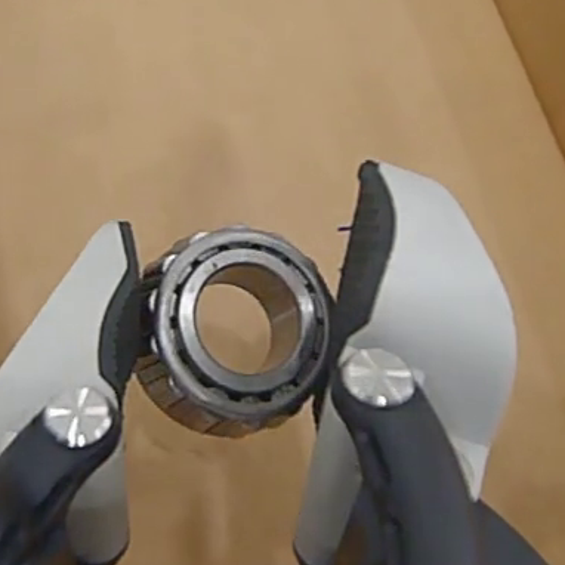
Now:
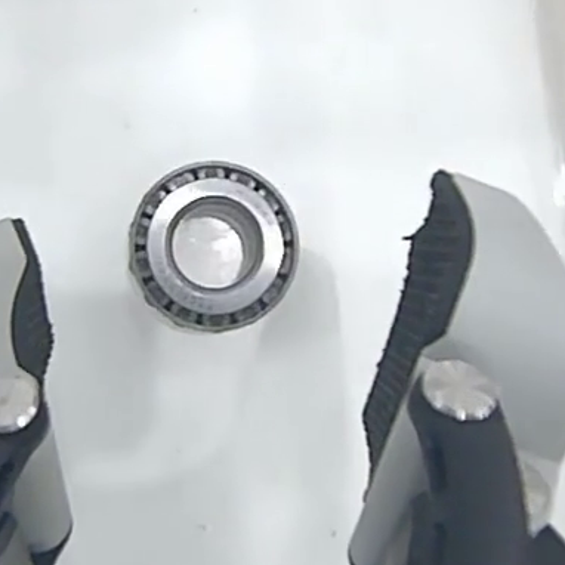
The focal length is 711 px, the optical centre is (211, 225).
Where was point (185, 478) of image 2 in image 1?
out of view
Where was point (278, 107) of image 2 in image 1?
out of view
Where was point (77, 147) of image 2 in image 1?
out of view
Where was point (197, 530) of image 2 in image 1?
out of view
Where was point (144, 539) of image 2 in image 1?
out of view
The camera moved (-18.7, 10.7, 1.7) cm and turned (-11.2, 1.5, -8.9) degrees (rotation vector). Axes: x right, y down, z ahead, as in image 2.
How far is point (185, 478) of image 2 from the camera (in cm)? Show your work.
Match in image 1: out of view, so can't triangulate
Estimated depth ≈ 16.8 cm
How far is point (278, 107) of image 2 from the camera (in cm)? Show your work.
Match in image 1: out of view, so can't triangulate
Estimated depth ≈ 17.8 cm
